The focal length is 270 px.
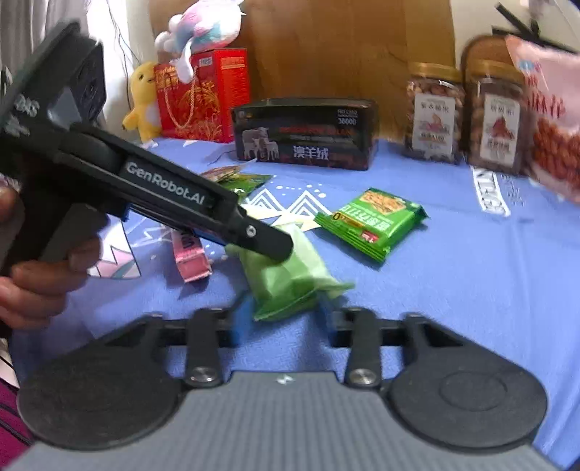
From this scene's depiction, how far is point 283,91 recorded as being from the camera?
0.533 metres

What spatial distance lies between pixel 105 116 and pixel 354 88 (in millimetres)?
747

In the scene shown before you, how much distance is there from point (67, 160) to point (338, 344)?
4.68 inches

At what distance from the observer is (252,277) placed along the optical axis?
15.3cm

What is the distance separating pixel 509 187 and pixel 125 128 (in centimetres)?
81.9

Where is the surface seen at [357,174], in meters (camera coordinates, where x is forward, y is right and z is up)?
(0.328, 0.095, 0.074)

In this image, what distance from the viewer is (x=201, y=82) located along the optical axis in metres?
0.465

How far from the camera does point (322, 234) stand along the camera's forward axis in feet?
0.737

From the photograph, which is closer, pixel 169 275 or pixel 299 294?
pixel 299 294

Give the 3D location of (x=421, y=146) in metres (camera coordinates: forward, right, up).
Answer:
(0.362, 0.214, 0.133)

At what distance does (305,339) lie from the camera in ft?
0.475

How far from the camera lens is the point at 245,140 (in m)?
0.389

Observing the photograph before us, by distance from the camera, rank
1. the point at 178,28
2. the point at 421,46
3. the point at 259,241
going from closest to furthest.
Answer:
the point at 259,241, the point at 421,46, the point at 178,28

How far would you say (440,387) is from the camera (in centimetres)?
4.5

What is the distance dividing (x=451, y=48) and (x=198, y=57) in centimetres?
47.6

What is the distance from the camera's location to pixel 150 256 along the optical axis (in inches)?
8.87

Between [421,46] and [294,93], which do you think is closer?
[421,46]

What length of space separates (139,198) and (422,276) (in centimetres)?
17.8

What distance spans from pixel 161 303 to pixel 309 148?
0.271 m

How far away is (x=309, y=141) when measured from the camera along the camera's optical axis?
0.347 metres

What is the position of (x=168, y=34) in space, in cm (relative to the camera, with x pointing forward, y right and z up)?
(46.3, -26.6, 46.3)

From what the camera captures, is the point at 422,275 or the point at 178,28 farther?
the point at 178,28

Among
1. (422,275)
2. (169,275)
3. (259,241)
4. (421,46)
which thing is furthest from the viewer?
(421,46)
